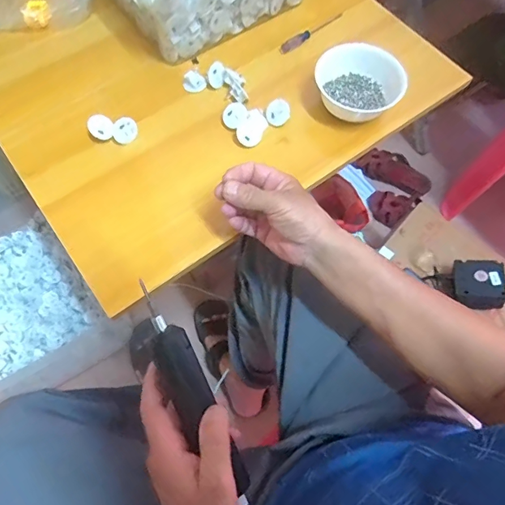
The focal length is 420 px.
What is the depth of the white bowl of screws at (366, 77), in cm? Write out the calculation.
Opposite edges: (315, 82), (408, 82)
Actual size ≈ 12.4 cm
Apparent size = 408 - 315 = 93 px
Depth = focal length × actual size / apparent size = 420 × 12.4 / 93 = 56.0 cm
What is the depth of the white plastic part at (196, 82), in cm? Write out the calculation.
Opposite edges: (182, 82), (207, 82)
Actual size ≈ 3.4 cm
Apparent size = 207 - 182 = 25 px
Depth = focal length × actual size / apparent size = 420 × 3.4 / 25 = 57.1 cm
